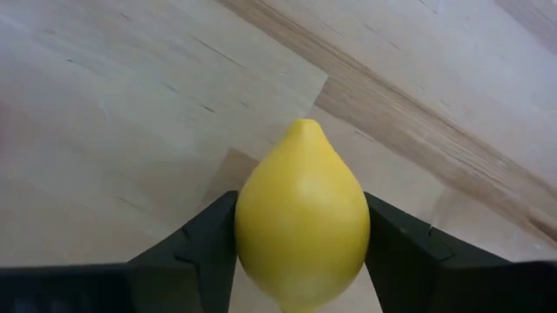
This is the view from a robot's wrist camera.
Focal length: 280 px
(1) Point to the yellow toy lemon, then give the depth in centimeters. It may not be in the frame, in which case answer absent.
Solution: (299,213), 7.8 centimeters
